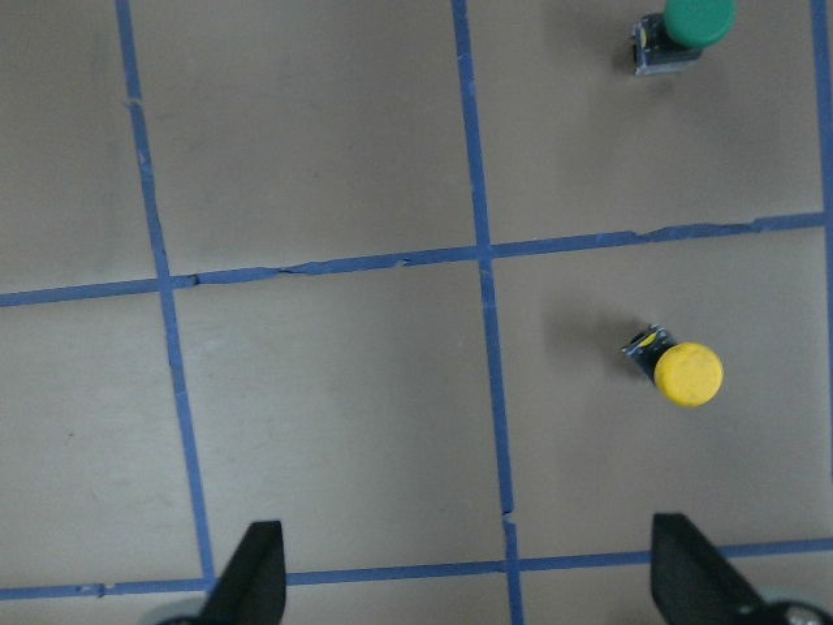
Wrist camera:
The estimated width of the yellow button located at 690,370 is 39 mm.
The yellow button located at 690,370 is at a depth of 360 mm.
